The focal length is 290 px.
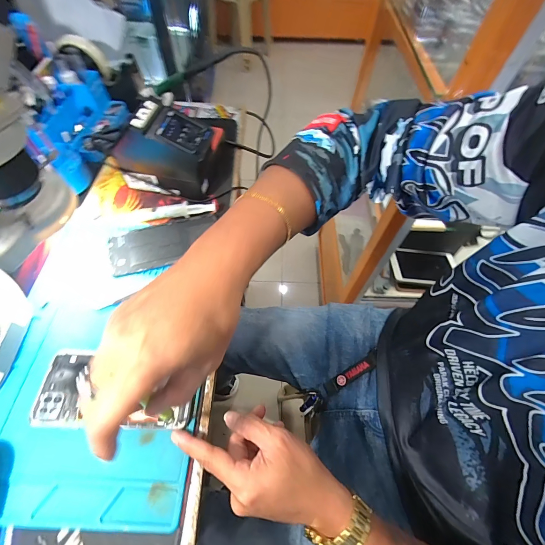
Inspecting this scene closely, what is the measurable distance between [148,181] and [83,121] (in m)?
0.20

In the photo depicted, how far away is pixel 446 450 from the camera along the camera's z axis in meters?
0.32

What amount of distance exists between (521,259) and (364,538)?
284mm

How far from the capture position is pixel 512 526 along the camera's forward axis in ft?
0.85

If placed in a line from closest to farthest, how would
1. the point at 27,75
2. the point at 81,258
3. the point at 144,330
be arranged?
the point at 144,330
the point at 81,258
the point at 27,75

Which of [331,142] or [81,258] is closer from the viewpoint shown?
[331,142]

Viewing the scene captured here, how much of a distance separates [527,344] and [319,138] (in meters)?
0.26

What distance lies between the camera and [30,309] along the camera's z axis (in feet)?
1.16

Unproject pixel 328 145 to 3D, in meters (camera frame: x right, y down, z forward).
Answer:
(0.054, -0.122, 0.278)

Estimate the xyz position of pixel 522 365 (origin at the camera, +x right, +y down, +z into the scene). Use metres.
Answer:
(0.207, 0.077, 0.240)

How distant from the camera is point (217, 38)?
205.5 centimetres

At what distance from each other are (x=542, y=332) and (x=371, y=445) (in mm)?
271

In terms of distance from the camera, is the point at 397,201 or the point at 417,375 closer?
the point at 397,201

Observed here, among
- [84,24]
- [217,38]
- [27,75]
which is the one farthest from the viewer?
[217,38]

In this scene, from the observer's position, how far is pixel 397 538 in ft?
0.92

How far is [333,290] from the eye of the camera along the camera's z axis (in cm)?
120.9

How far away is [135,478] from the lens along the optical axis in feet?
0.90

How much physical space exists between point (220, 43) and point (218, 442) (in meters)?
2.53

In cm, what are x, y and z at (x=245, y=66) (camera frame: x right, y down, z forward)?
(-19.5, -146.7, 206.2)

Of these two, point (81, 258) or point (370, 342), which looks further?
point (370, 342)

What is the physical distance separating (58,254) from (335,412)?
1.521 ft

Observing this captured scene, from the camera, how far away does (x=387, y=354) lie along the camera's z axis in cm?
41.7

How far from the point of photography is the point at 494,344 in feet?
0.92
